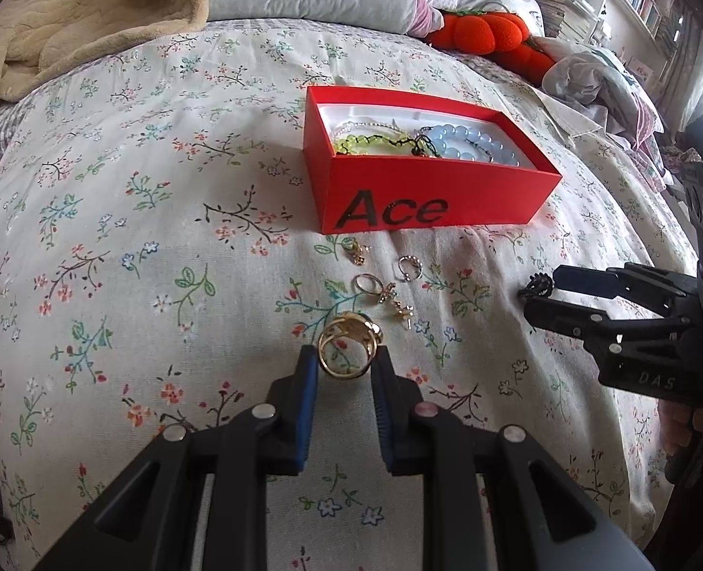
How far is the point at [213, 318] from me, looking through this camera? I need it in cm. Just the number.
13.1
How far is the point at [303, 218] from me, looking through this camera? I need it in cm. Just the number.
17.6
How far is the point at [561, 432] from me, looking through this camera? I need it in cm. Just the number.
11.8
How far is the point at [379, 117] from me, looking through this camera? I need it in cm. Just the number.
19.2
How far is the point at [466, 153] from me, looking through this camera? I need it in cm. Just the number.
17.2
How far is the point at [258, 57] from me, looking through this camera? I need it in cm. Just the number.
29.7
